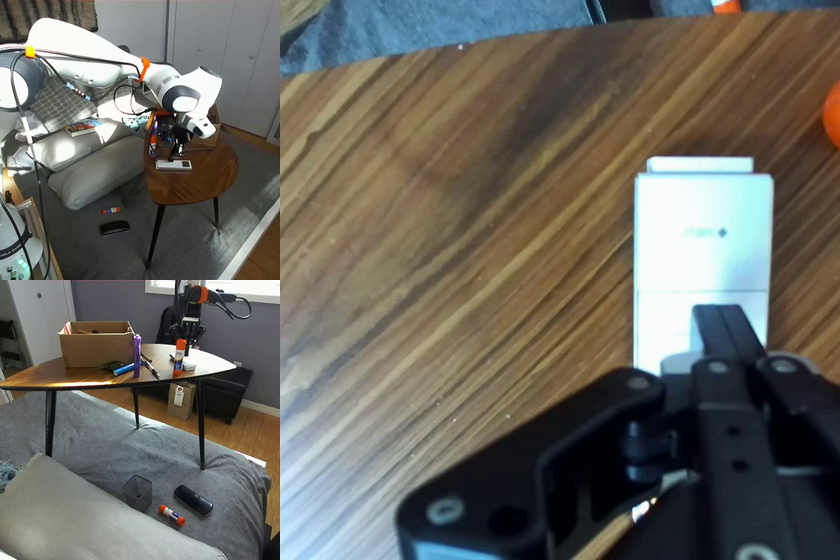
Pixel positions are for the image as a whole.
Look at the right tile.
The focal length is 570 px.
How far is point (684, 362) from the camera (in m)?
0.146
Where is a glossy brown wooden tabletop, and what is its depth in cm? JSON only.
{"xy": [386, 310], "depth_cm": 19.3}
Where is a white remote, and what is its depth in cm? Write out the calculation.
Location: (702, 257)
Endpoints: (633, 263), (771, 265)
Span in the image = √((771 - 633)² + (265 - 263)²) = 138 px
Physical span ≈ 4.3 cm
Depth = focal length × physical span / span in the image = 570 × 4.3 / 138 = 17.8 cm
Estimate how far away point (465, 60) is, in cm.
18.3
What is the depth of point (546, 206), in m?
0.191
